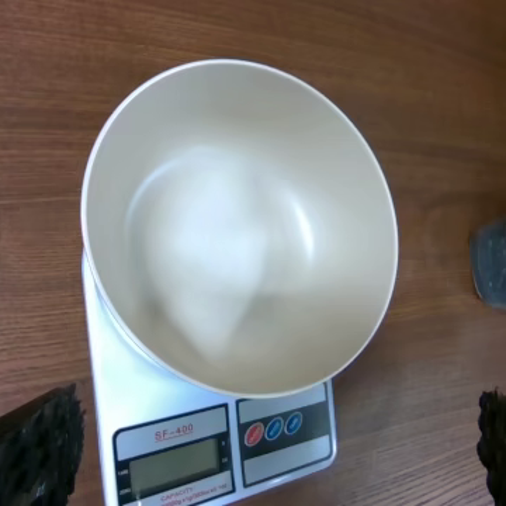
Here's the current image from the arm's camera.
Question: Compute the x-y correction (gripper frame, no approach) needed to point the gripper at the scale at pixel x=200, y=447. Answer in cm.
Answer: 5.3 to the left, 15.1 down

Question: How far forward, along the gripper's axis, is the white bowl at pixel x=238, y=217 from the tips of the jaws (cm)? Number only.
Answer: 19.6

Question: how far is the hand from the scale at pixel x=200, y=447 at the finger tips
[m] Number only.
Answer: 0.201

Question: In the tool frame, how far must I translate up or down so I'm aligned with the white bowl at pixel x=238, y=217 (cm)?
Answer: 3.3 down

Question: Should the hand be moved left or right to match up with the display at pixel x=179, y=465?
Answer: left

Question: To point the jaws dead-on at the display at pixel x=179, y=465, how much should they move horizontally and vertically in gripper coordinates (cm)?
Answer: 6.4 to the left, 15.5 down

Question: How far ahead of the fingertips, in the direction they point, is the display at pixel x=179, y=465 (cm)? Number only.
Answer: 11.2

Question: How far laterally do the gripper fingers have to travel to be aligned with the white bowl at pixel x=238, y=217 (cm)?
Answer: 3.2 to the left

